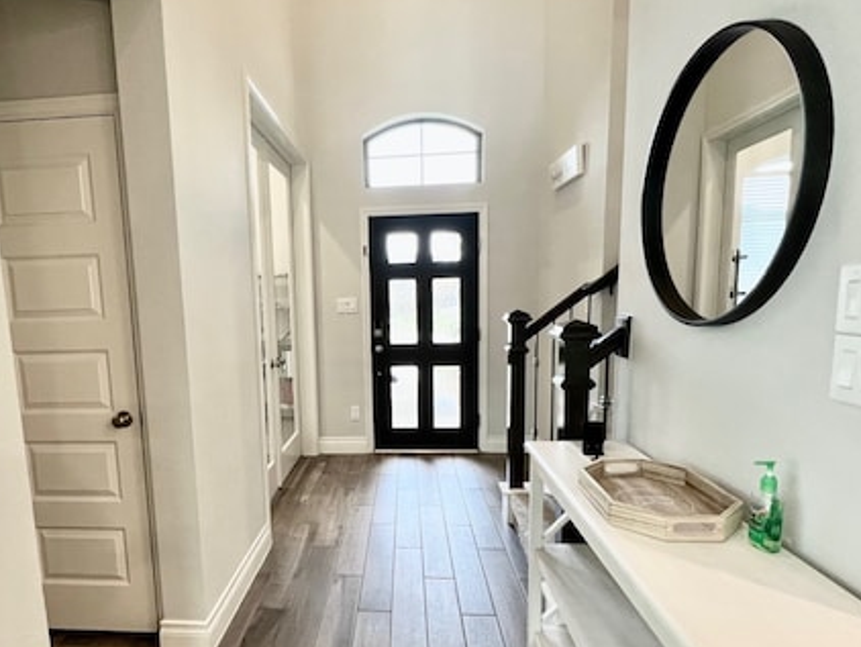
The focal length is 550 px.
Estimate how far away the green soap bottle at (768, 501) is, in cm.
107.8
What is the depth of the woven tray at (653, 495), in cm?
125.4
